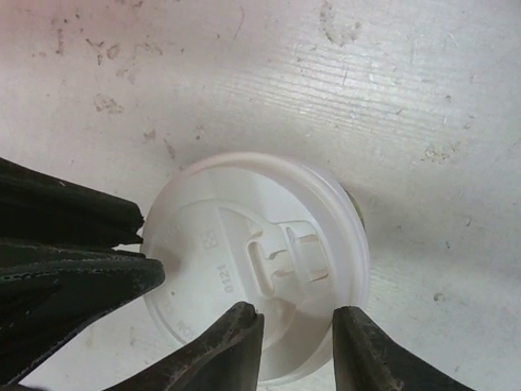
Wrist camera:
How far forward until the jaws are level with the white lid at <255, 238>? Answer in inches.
0.7

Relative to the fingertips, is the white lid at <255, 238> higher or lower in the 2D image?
higher

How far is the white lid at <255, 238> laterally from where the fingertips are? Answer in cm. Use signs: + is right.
-1.2

